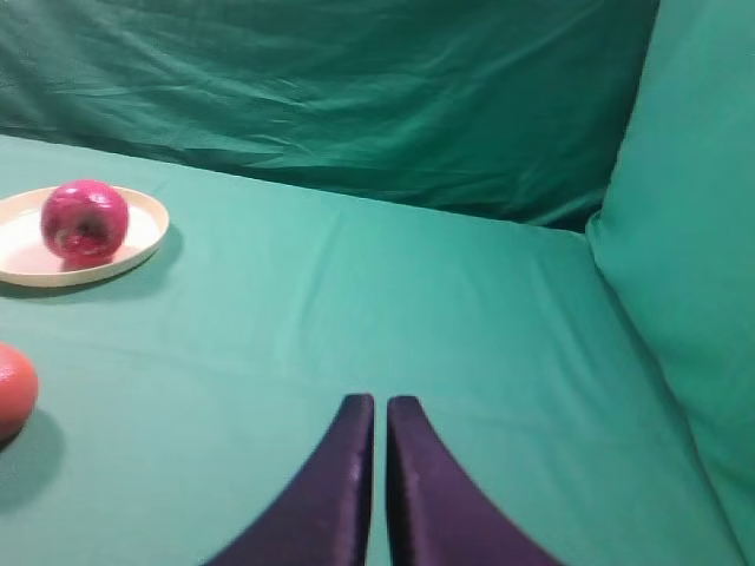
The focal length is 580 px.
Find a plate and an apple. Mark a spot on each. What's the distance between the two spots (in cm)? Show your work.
Plate: at (27, 264), depth ≈ 54.9 cm
Apple: at (85, 212), depth ≈ 52.3 cm
Gap in the image plane ≈ 8.1 cm
Depth gap = 54.9 − 52.3 = 2.6 cm
Straight-line distance = √(gap in the image plane² + depth gap²) = √(8.1² + 2.6²) = 8.5 cm
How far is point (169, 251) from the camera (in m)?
0.60
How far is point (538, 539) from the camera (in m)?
0.37
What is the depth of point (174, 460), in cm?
39.1
